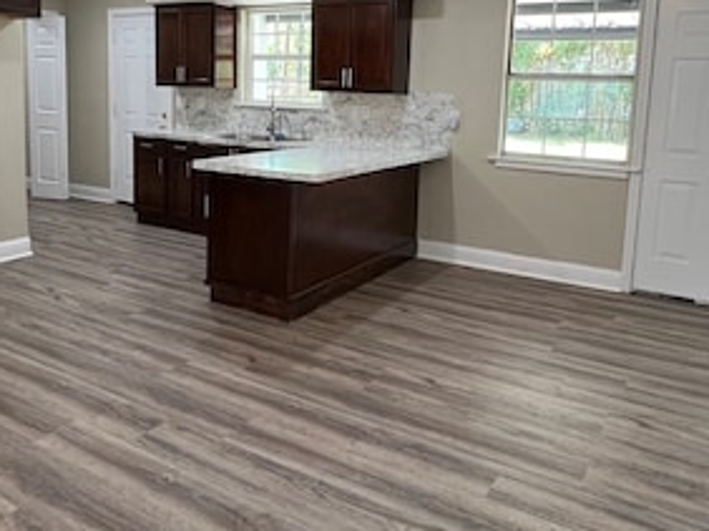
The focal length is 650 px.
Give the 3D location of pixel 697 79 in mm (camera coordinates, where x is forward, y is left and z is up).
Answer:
(4479, -2311, 1301)

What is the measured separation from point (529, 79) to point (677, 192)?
133cm

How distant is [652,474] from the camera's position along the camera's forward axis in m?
2.75

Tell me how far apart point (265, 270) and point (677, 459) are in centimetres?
232

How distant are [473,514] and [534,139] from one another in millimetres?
3444

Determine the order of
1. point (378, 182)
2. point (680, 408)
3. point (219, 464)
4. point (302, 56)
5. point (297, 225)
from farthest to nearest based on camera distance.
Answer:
point (302, 56)
point (378, 182)
point (297, 225)
point (680, 408)
point (219, 464)

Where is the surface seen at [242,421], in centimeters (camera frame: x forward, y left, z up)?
(290, 50, -64)

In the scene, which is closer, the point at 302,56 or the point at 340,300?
the point at 340,300

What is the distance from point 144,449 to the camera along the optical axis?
104 inches

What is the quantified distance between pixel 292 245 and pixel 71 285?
168 cm

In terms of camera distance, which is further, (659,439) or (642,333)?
(642,333)

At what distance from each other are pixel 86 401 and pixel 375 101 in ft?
11.8

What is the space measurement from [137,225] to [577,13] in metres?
4.36

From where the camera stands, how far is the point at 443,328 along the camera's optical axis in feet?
13.4

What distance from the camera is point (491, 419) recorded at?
3.07 m

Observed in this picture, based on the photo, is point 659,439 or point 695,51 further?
point 695,51

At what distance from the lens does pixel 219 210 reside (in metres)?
4.15

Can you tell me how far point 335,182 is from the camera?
424 cm

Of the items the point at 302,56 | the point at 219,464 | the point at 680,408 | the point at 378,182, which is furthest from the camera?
the point at 302,56

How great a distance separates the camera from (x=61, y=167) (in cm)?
717

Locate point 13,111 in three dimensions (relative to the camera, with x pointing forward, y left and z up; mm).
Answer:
(4618, 2587, 1171)

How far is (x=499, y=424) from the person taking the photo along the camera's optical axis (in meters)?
3.04

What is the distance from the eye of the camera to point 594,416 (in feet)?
10.4
